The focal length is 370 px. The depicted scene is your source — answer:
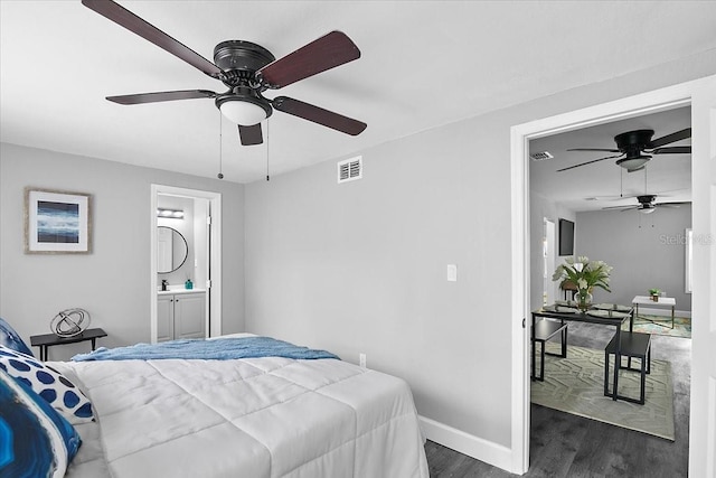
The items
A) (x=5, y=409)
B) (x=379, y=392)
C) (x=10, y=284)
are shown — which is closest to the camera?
(x=5, y=409)

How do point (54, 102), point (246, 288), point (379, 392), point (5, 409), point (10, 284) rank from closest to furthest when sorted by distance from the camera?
1. point (5, 409)
2. point (379, 392)
3. point (54, 102)
4. point (10, 284)
5. point (246, 288)

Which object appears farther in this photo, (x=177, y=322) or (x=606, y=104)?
(x=177, y=322)

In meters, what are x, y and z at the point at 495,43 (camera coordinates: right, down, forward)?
(0.64, -0.91, 1.73)

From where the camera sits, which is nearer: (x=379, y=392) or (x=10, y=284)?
(x=379, y=392)

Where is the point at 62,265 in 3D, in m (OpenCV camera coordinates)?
(-2.77, 0.25, 3.50)

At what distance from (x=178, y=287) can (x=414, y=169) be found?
13.9 ft

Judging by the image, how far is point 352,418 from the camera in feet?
5.55

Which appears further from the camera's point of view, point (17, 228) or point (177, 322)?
point (177, 322)

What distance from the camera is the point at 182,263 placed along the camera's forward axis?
5633mm

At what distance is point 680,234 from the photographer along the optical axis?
7.19 metres

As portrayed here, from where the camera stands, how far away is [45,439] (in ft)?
3.53

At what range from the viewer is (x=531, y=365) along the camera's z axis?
409 cm

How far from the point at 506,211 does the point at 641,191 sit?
4678mm

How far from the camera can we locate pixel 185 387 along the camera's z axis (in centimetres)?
186

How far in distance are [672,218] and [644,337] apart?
4.77m

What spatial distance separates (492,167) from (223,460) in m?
2.22

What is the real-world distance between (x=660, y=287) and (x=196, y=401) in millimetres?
9210

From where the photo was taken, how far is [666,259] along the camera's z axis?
7.66 metres

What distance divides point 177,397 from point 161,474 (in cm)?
58

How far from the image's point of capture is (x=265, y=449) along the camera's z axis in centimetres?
138

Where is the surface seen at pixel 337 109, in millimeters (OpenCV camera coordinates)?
(-138, -867, 2498)

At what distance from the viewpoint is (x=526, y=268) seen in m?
2.37
